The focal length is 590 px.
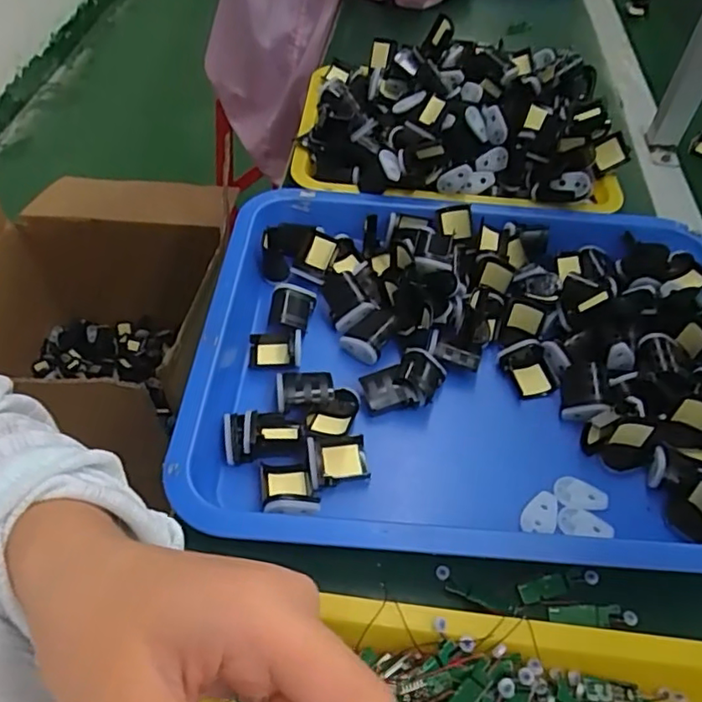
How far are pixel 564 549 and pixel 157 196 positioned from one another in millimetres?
1073

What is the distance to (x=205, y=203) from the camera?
116.7 cm

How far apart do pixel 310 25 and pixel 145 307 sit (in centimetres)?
64.7

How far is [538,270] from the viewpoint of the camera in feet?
1.687

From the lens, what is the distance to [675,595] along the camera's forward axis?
382 millimetres

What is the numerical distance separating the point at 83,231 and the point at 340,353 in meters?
0.856

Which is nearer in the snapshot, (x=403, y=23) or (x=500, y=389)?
(x=500, y=389)

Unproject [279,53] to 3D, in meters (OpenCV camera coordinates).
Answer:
(-0.134, -0.558, 1.130)

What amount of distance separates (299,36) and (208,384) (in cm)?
87.6

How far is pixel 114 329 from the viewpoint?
1.300 metres

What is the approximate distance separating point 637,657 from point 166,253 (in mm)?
1077

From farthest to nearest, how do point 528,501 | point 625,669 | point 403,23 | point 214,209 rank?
point 214,209, point 403,23, point 528,501, point 625,669

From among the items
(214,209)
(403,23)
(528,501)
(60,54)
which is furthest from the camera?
(60,54)

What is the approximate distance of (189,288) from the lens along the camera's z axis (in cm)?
124.4

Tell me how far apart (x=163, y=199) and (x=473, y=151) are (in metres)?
0.777

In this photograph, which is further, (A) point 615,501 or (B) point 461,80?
(B) point 461,80

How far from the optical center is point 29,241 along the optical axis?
3.755ft

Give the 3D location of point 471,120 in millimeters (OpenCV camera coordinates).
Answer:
(117, -224, 581)

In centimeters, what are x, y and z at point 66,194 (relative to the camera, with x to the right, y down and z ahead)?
(-53.7, -29.4, 113.1)

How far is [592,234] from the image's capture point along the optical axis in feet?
1.780

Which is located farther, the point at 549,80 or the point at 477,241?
the point at 549,80

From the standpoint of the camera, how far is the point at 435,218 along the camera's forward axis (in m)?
0.547

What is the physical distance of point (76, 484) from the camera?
0.223 metres
